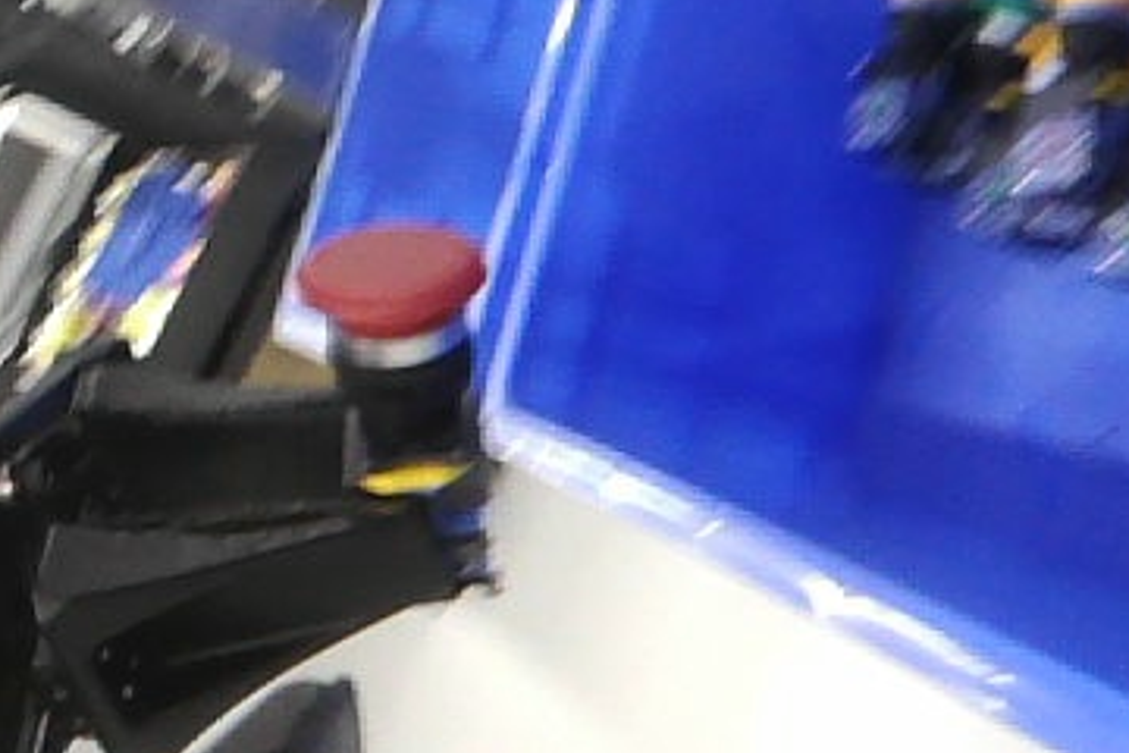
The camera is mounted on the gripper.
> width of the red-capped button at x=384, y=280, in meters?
0.04 meters
